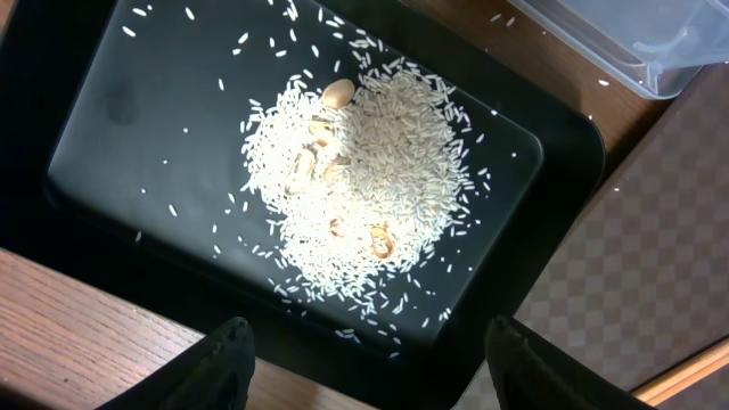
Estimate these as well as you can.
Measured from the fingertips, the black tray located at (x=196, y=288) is 0.15 m away.
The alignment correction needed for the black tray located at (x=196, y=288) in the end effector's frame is 0.10 m to the left and 0.06 m down.
